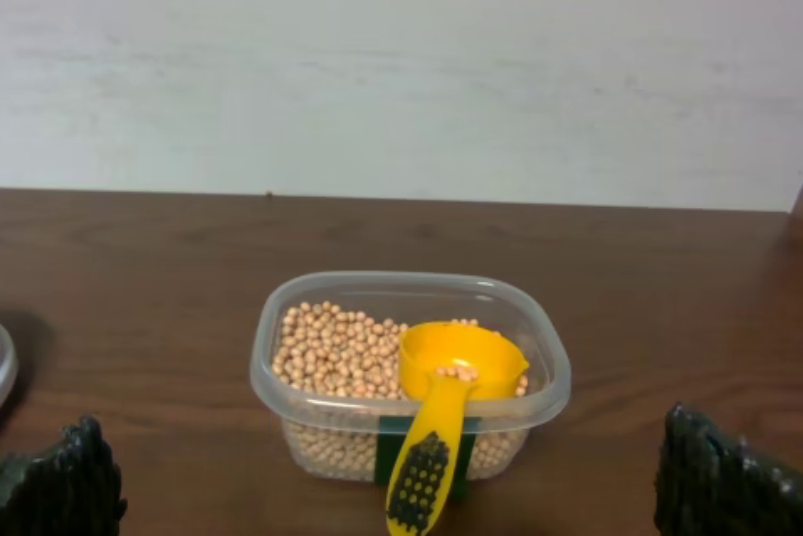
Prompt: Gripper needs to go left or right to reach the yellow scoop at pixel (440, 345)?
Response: Right

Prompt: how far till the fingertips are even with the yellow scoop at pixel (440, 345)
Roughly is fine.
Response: 8 inches

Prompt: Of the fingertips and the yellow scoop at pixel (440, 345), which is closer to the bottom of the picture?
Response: The fingertips

